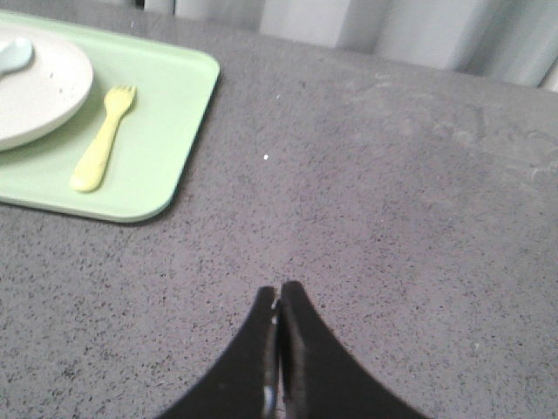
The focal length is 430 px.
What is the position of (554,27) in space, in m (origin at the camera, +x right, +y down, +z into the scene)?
(0.363, -0.224, 0.562)

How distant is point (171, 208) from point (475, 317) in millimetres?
251

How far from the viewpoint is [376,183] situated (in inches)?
16.35

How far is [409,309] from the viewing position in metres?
0.321

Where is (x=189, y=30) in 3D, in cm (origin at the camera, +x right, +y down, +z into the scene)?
(-11.6, -22.6, 57.9)

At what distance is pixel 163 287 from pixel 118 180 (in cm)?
11.3

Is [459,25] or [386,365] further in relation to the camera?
[459,25]

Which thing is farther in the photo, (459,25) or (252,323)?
(459,25)

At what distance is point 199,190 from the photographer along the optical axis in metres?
0.372

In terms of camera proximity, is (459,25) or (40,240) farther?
(459,25)

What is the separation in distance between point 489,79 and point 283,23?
30.0cm

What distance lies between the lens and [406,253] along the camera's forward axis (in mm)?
358

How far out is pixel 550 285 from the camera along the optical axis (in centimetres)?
35.9

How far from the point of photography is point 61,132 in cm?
39.3

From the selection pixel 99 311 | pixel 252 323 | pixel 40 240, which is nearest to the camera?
pixel 252 323

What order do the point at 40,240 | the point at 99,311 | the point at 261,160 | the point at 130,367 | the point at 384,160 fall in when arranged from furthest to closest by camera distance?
the point at 384,160 → the point at 261,160 → the point at 40,240 → the point at 99,311 → the point at 130,367

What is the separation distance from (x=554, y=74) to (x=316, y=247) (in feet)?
1.617

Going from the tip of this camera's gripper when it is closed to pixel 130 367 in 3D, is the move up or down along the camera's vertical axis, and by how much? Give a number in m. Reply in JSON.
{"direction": "down", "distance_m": 0.069}

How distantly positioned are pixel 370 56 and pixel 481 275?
36.4 cm

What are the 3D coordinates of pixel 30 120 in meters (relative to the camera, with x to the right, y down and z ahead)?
(-0.225, -0.073, 0.397)

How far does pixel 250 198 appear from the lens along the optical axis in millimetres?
375

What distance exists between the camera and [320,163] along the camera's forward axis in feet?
1.390

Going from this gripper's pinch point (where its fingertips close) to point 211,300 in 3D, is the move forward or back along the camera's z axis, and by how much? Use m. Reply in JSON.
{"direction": "forward", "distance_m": 0.183}

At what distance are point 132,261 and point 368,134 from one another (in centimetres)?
28.4

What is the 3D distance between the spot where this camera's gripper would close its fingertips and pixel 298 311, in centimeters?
2.2

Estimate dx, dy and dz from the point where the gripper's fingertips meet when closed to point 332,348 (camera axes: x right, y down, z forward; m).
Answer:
(0.008, -0.004, -0.036)

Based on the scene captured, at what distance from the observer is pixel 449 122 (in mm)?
514
